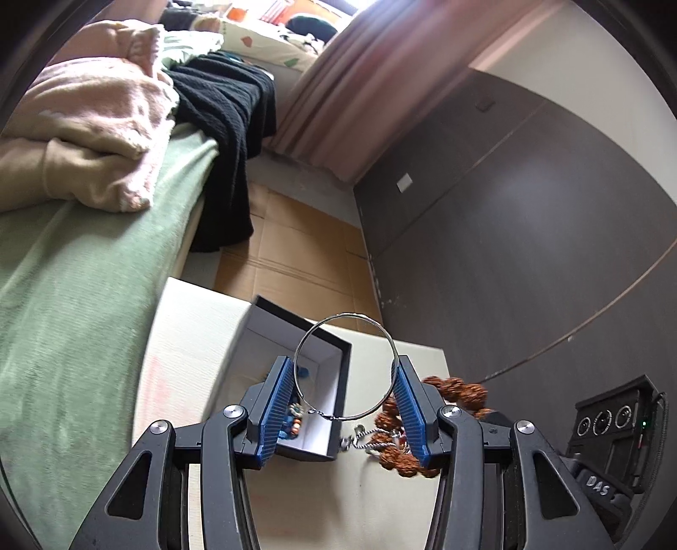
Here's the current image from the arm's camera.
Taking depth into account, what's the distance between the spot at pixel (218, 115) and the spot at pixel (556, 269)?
Estimated: 36.3 inches.
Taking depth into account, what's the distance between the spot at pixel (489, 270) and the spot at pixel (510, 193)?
Estimated: 11.6 inches.
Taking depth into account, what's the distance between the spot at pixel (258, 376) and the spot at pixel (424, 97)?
Estimated: 60.7 inches.
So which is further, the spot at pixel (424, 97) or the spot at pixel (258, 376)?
The spot at pixel (424, 97) is further away.
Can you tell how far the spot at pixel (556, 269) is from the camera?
It's about 21.5 inches away.
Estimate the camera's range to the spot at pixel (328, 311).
About 37.8 inches.
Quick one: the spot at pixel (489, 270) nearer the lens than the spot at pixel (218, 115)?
nope
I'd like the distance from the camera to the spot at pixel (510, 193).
About 28.2 inches.
